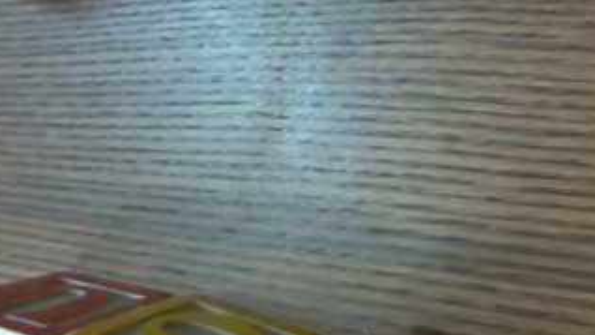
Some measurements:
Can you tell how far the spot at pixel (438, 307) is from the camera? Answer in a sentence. The range from the camera to the spot at pixel (438, 307) is 9.7 centimetres.
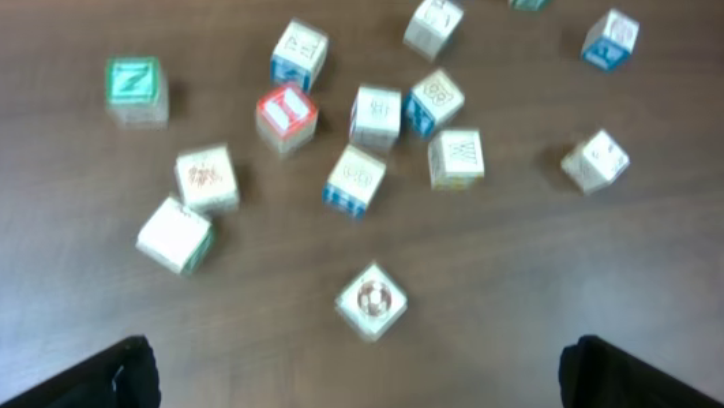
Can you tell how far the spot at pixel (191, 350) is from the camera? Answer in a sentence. The range from the camera to the spot at pixel (191, 350) is 26.5 centimetres.
